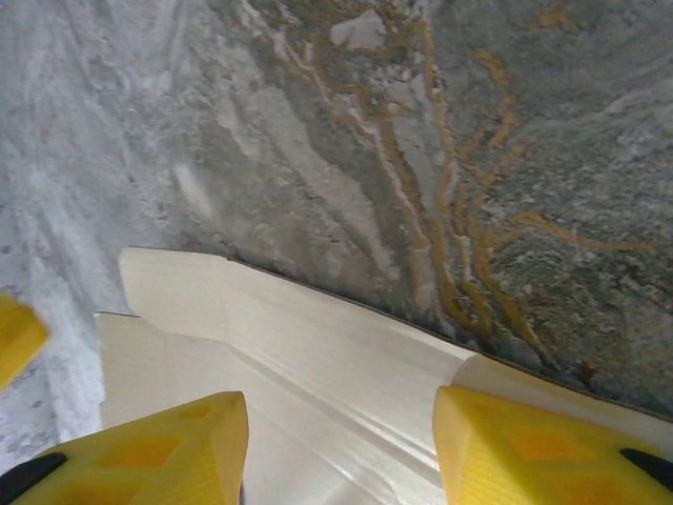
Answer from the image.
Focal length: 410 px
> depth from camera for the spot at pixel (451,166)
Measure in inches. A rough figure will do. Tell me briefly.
Somewhere near 3 in.
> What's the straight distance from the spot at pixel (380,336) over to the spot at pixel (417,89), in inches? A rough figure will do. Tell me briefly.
My estimate is 2 in.
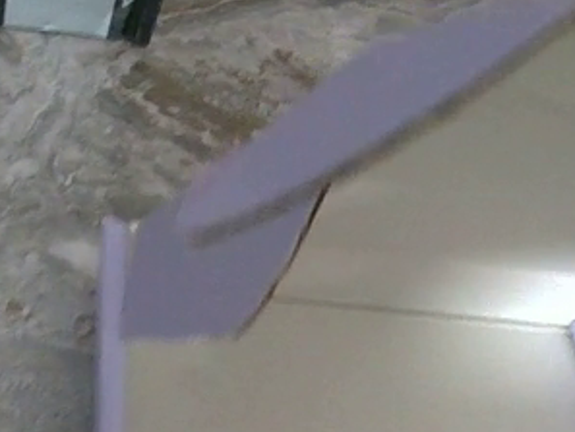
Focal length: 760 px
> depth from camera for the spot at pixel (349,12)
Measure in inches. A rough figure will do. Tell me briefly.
Somewhere near 15 in.
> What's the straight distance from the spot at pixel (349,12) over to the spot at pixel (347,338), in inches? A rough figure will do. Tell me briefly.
My estimate is 7 in.
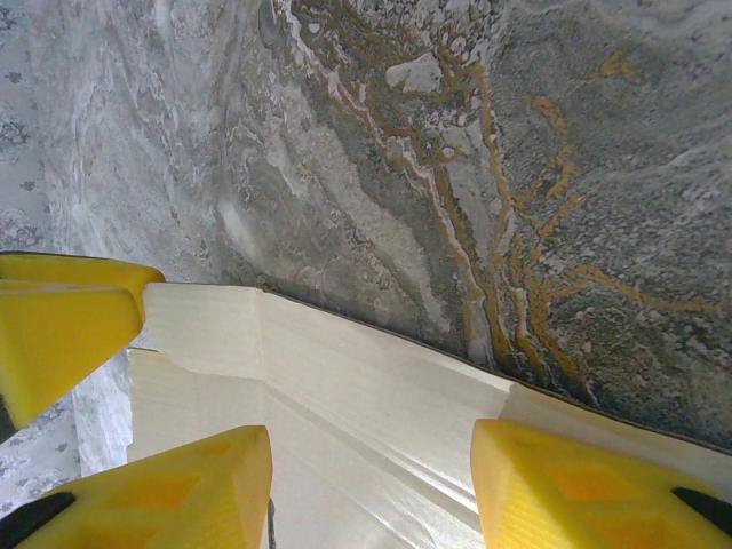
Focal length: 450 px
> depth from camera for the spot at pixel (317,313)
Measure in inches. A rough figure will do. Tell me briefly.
Somewhere near 5 in.
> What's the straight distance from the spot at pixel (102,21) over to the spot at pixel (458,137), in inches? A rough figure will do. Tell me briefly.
My estimate is 11 in.
